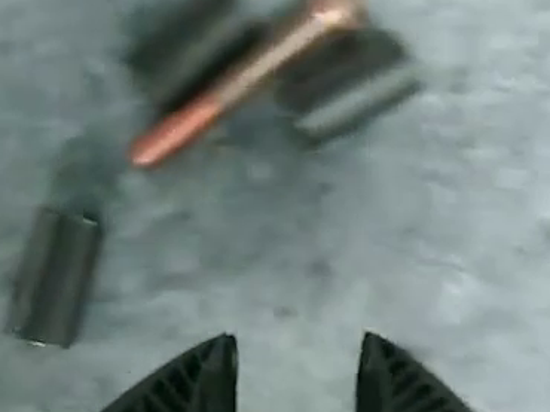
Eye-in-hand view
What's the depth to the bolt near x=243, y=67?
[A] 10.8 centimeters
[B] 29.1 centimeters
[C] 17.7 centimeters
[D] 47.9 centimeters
[C] 17.7 centimeters

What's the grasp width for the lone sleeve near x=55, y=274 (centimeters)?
1.8 centimeters

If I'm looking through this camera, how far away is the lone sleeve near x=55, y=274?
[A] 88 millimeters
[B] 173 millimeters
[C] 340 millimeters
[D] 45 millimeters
[B] 173 millimeters

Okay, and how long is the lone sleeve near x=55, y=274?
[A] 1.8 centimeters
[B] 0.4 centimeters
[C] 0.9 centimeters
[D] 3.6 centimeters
[D] 3.6 centimeters

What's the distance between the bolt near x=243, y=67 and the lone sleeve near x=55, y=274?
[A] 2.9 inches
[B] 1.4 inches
[A] 2.9 inches

